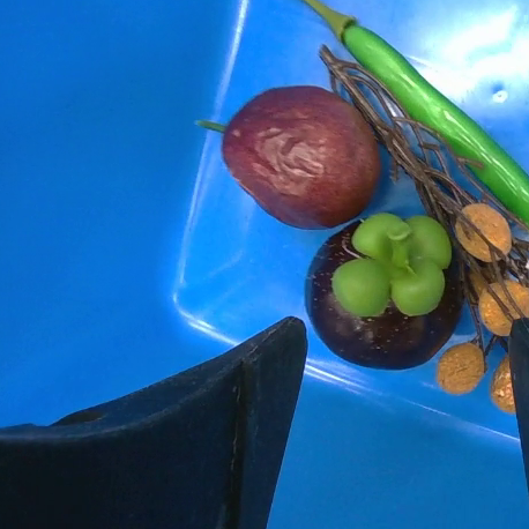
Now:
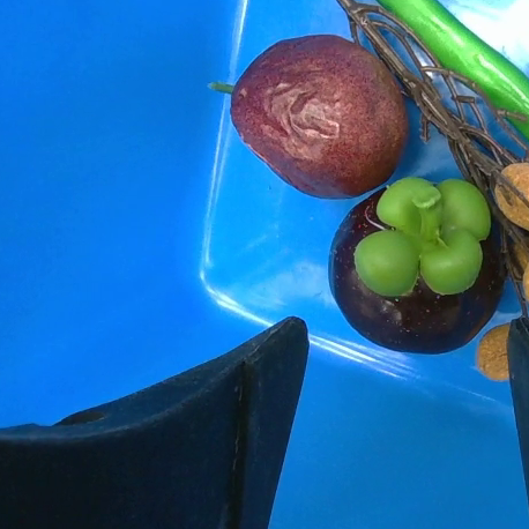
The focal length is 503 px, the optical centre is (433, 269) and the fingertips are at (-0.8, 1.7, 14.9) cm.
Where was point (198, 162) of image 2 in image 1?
[179, 190]
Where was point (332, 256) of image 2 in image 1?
[309, 281]
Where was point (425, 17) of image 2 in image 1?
[398, 76]
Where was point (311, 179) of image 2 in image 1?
[294, 212]
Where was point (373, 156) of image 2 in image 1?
[351, 194]
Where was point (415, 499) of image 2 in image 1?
[383, 503]
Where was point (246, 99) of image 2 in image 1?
[238, 140]
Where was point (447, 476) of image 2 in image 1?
[412, 482]
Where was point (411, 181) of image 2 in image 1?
[383, 216]
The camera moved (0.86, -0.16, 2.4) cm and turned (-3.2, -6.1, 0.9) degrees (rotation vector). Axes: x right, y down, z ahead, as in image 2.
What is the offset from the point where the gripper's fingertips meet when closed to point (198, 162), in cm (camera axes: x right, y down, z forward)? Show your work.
In image 1: (179, 190)
Lens distortion: small
Without the rotation = (179, 190) rotated by (3.2, 6.1, -0.9) degrees = (240, 169)
Disparity in x = 240 − 198 = 42 px
Pixels from centre = 240 − 433 = -193 px
Depth = (focal length × move right − pixels from centre × move ahead) / disparity = (503 × 0.86 − (-193) × 2.4) / 42 = (432.58 − (-463.2)) / 42 = 895.78 / 42 = 21.3 cm
Right of the camera ≈ -10.1 cm
Down from the camera ≈ -4.6 cm
Offset = (right, down, depth) − fingertips = (-10.1, -4.6, 21.3) − (-0.8, 1.7, 14.9) = (-9.3, -6.3, 6.4) cm
Between the fingers? no
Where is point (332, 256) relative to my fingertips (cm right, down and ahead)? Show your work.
In image 1: (309, 281)
Lens distortion: small
Without the rotation = (309, 281) rotated by (3.2, 6.1, -0.9) degrees = (365, 254)
Disparity in x = 365 − 332 = 33 px
Pixels from centre = 365 − 433 = -68 px
Depth = (focal length × move right − pixels from centre × move ahead) / disparity = (503 × 0.86 − (-68) × 2.4) / 33 = (432.58 − (-163.2)) / 33 = 595.78 / 33 = 18.1 cm
Right of the camera = (x − centre x) × depth / focal length = (332 − 433) × 18.1 / 503 = -3.6 cm
Down from the camera = (y − centre y) × depth / focal length = (256 − 269) × 18.1 / 503 = -0.5 cm
Offset = (right, down, depth) − fingertips = (-3.6, -0.5, 18.1) − (-0.8, 1.7, 14.9) = (-2.8, -2.2, 3.2) cm
Between the fingers? no
